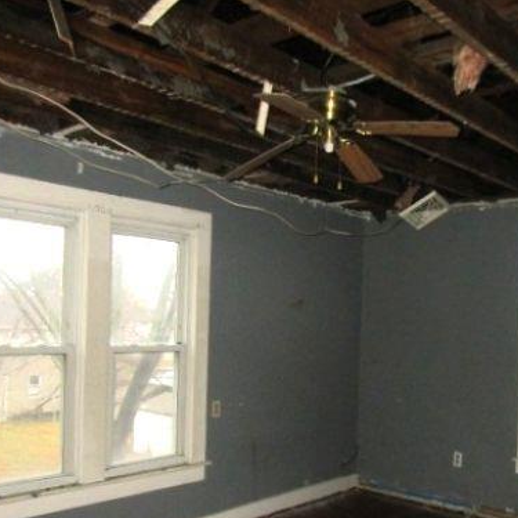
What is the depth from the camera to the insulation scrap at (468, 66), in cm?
216.8
